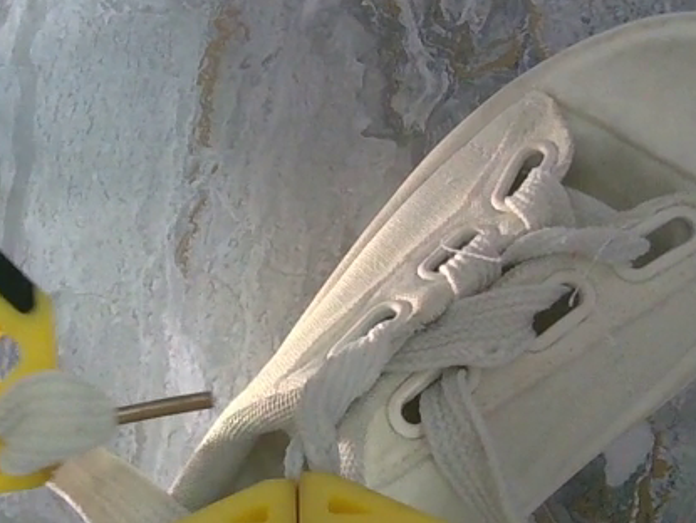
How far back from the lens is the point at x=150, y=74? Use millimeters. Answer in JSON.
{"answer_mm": 284}
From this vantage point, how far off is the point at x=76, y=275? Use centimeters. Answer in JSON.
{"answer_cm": 27.2}
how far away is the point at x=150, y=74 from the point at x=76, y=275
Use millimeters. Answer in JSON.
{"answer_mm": 95}
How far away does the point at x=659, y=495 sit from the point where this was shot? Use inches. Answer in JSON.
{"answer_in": 7.8}
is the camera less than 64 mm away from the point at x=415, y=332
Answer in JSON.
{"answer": false}
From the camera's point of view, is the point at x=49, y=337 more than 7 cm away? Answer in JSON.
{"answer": true}
